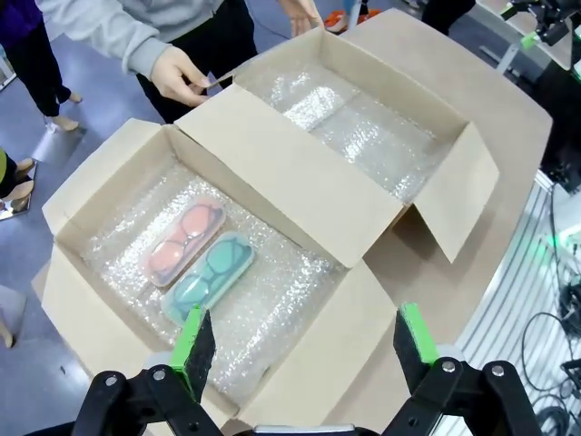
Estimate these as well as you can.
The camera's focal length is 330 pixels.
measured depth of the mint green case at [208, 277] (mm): 450
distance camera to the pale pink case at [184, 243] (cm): 50.6
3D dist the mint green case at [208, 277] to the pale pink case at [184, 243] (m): 0.088
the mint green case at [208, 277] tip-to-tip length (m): 0.163
